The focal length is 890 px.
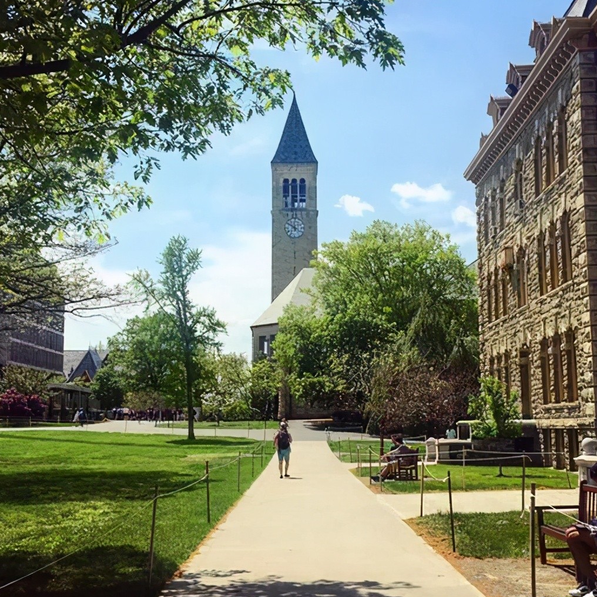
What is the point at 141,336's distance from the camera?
70.7 meters

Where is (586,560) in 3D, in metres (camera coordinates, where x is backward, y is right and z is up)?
(-8.63, 2.79, -2.54)

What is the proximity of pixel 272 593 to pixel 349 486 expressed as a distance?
13564mm

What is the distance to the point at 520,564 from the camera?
10665 mm

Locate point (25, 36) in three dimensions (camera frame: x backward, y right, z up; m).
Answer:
(-9.32, -2.86, 2.74)

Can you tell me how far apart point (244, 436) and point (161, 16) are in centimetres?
4449

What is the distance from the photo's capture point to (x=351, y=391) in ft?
194

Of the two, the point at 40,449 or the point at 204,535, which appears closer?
the point at 204,535

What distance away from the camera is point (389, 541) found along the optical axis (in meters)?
12.8

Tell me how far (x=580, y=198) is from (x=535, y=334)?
6.79 metres

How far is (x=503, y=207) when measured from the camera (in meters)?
34.5

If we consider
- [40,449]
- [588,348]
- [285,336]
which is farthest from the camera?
[285,336]

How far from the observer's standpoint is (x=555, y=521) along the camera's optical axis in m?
14.4

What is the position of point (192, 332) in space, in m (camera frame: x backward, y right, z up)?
(-53.21, -6.31, -2.01)

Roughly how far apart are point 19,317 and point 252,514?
1203 centimetres

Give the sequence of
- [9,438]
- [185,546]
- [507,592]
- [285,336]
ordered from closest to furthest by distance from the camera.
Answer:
1. [507,592]
2. [185,546]
3. [9,438]
4. [285,336]

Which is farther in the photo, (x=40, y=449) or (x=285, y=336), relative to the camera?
(x=285, y=336)

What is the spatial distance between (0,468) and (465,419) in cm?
2720

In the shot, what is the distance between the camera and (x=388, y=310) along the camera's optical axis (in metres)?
62.3

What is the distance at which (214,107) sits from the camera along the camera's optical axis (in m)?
13.4

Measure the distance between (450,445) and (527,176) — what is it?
9729 mm

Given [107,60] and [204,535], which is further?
[204,535]

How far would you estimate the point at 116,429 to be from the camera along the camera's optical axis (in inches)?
2468
